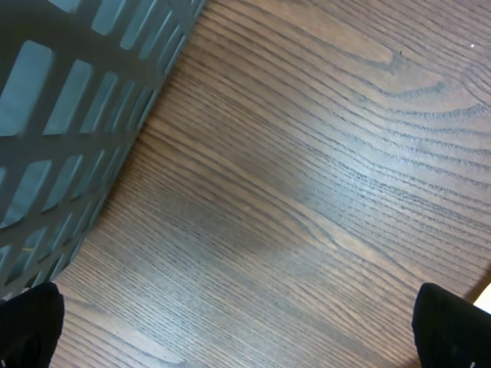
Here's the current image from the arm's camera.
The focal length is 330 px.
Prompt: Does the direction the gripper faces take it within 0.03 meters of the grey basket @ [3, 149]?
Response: no

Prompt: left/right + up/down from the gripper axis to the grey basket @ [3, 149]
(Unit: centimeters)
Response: 6.4 centimeters to the left, 4.1 centimeters up

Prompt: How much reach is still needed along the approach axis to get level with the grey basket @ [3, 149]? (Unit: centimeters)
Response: approximately 1.6 centimeters

